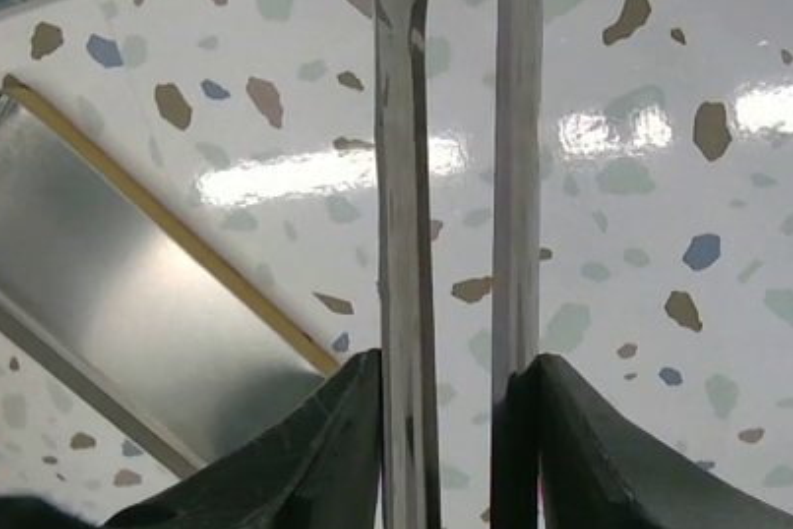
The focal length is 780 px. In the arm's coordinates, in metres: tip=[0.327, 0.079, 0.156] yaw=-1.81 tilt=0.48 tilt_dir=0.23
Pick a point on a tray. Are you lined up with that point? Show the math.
Tray: pixel (32, 227)
Where the gripper would land: (458, 372)
Offset right in the picture ≈ -0.235 m
Offset up in the picture ≈ -0.049 m, after correcting for the viewing angle (in raw pixels, the point is above the landing spot)
Picture right, in the arm's axes = (cos(yaw), sin(yaw)) = (cos(-1.81), sin(-1.81)) = (-0.237, -0.972)
Picture up, in the arm's axes = (-sin(yaw), cos(yaw)) = (0.972, -0.237)
Move = offset right × picture right + offset up × picture up = -0.235 × (-0.237, -0.972) + (-0.049) × (0.972, -0.237) = (0.008, 0.240) m
Target = tip + move = (0.327, 0.079) + (0.008, 0.240) = (0.335, 0.319) m
Length of the move = √(0.008² + 0.240²) = 0.240 m
Lined up (within 0.02 m)? 0.240 ≥ 0.02, so no
